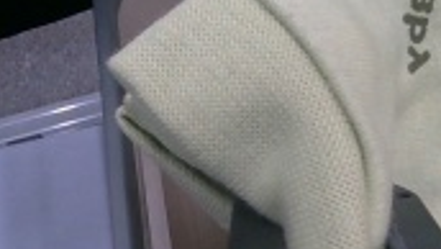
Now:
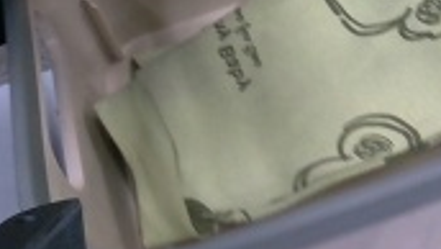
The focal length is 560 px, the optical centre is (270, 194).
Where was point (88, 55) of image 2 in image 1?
hidden
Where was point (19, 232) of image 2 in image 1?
on the gripper
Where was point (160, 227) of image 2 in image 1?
out of view
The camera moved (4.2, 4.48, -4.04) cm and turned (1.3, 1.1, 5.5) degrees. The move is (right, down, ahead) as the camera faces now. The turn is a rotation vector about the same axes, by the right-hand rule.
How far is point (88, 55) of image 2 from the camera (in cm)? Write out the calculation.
Same point in image 1: hidden, so can't triangulate
Depth by eye ≈ 27.1 cm
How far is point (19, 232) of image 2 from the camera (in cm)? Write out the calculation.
Same point in image 1: it moves with the camera, so can't triangulate
Depth by eye ≈ 8.1 cm
